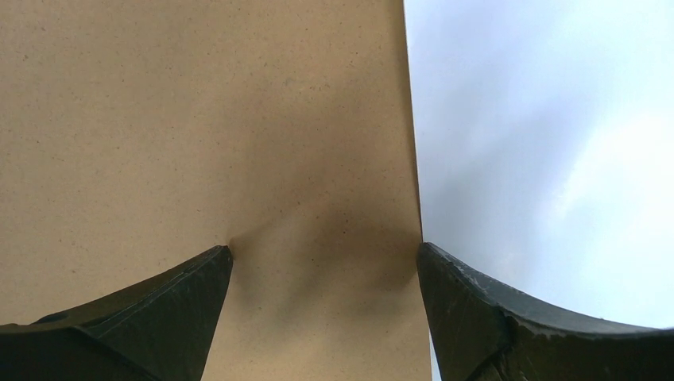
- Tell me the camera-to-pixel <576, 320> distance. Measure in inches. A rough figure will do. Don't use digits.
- three inches
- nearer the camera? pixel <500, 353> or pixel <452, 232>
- pixel <500, 353>
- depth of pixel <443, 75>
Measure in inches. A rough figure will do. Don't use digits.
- five inches
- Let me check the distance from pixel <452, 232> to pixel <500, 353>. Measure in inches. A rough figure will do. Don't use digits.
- three inches
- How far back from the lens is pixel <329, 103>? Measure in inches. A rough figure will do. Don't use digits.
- five inches
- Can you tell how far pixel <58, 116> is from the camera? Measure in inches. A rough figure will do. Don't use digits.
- six inches
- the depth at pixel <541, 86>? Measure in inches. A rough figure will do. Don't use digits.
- five inches
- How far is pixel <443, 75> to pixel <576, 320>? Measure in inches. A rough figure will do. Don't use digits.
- four inches
